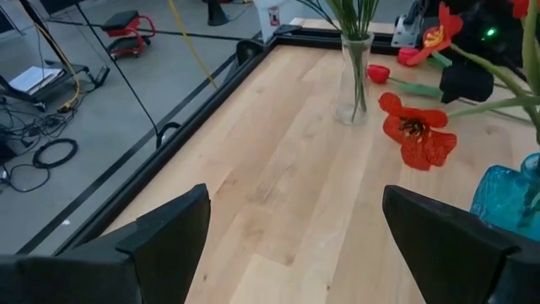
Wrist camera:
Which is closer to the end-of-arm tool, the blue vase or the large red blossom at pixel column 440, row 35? the blue vase
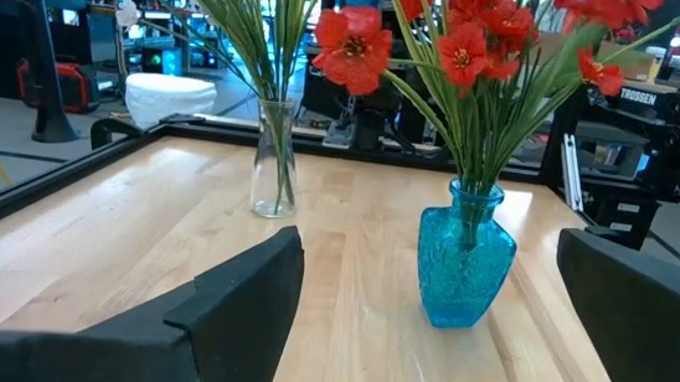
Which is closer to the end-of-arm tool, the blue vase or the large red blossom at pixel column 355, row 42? the large red blossom
